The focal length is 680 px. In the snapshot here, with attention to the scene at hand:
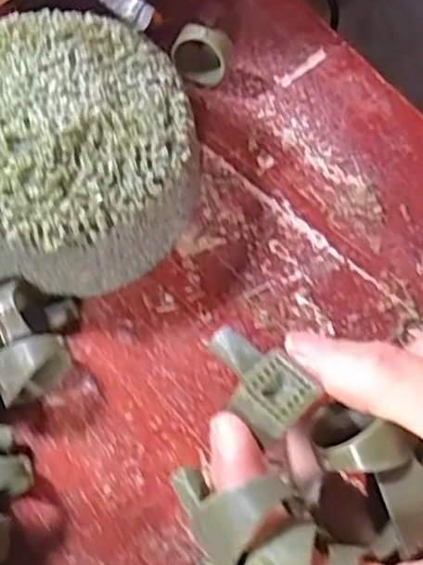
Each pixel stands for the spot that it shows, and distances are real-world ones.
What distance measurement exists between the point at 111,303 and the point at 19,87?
0.087 m

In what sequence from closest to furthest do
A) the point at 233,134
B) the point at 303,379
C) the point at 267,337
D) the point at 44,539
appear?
the point at 303,379
the point at 44,539
the point at 267,337
the point at 233,134

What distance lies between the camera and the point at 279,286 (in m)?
0.267

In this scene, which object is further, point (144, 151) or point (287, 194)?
point (287, 194)

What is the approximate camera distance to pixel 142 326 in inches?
10.03

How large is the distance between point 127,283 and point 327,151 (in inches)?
4.09

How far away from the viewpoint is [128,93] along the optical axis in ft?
0.800

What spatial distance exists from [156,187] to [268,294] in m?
0.063

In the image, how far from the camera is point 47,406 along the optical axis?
0.792 feet

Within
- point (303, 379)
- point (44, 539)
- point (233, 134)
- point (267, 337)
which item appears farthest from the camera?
point (233, 134)

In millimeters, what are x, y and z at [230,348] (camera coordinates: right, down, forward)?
(5, 17, 179)

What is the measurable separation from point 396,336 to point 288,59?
0.438ft

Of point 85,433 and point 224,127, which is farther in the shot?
point 224,127

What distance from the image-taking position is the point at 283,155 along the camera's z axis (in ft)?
0.949

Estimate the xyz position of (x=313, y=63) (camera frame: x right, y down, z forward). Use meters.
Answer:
(0.046, -0.099, 0.309)

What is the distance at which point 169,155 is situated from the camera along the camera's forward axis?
0.780ft

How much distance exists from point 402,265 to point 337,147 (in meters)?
0.058

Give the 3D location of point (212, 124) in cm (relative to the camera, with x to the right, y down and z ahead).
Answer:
(0.0, -6.8, 29.3)

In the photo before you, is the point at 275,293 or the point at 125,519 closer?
the point at 125,519

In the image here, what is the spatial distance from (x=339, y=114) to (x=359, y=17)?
109.8 cm

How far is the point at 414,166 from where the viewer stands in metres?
0.293

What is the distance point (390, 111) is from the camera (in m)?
0.302

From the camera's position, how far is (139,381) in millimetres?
247
